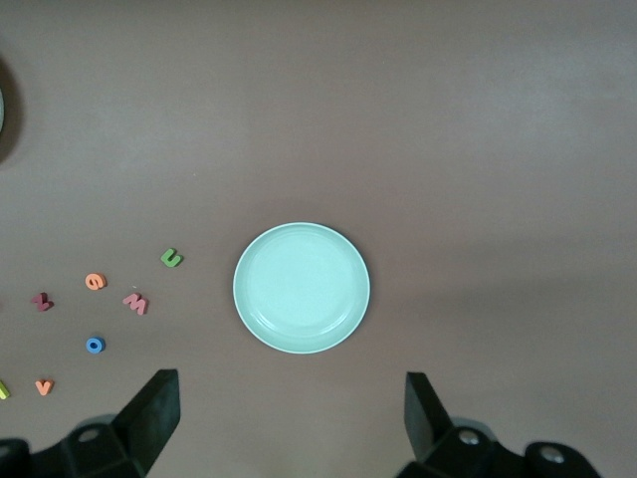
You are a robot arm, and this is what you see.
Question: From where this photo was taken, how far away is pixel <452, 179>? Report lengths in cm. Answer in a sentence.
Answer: The distance between the lens and pixel <452, 179> is 55.4cm.

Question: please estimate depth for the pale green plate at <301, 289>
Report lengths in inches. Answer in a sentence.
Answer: Seen from the camera, the pale green plate at <301, 289> lies at a depth of 22.8in.

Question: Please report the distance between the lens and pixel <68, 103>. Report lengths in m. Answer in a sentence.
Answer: Along the camera's viewing axis, pixel <68, 103> is 0.542m out.

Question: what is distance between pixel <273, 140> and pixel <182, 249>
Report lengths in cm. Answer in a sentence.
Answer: The real-world distance between pixel <273, 140> and pixel <182, 249> is approximately 21.1cm.

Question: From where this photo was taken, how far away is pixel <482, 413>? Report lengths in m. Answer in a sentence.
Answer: From the viewpoint of this photo, pixel <482, 413> is 0.614m away.

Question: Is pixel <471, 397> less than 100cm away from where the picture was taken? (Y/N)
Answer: Y

